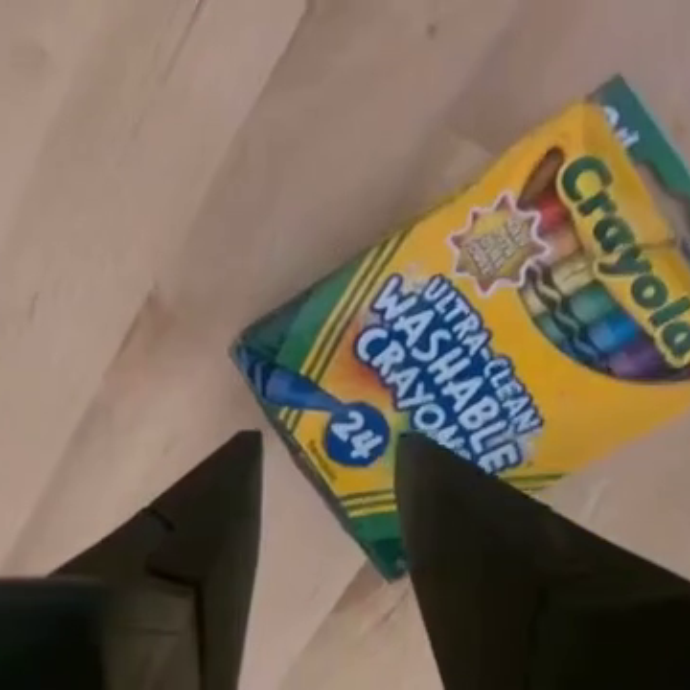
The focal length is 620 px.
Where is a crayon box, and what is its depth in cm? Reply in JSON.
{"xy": [512, 315], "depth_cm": 14.2}
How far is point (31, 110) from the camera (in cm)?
17.5
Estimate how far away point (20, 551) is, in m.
0.20
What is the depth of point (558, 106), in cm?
15.6
